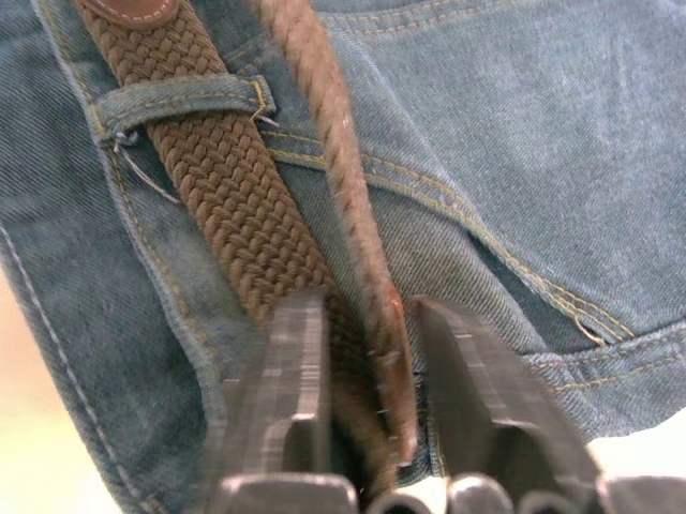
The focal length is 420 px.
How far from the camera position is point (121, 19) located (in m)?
0.113

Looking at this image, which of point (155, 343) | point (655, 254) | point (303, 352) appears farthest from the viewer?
point (655, 254)

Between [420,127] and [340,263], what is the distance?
5.8 cm

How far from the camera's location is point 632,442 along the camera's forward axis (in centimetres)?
11.9

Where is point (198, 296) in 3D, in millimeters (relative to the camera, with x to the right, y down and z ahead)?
(-37, 10, 108)

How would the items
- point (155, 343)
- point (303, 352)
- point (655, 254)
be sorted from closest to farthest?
point (303, 352) < point (155, 343) < point (655, 254)

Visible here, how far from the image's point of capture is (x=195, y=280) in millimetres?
109

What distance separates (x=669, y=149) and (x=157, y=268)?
0.557 ft

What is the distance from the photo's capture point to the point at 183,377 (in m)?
0.104

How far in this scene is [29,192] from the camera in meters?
0.109

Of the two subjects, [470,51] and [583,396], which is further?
[470,51]

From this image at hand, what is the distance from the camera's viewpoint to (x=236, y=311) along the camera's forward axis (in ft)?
0.350

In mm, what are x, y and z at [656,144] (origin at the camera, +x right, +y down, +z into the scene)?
(108, -39, 145)

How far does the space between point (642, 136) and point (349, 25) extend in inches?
4.26

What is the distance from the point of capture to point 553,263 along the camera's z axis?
0.127m

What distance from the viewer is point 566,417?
2.38 inches

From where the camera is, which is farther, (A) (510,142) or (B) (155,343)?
(A) (510,142)

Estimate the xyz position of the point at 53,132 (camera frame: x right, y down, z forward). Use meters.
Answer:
(-0.080, -0.034, 0.115)

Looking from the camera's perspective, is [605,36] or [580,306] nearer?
[580,306]

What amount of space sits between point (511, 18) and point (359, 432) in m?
0.150

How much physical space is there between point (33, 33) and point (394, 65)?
4.24 inches

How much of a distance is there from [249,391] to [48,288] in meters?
0.072

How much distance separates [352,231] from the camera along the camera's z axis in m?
0.098
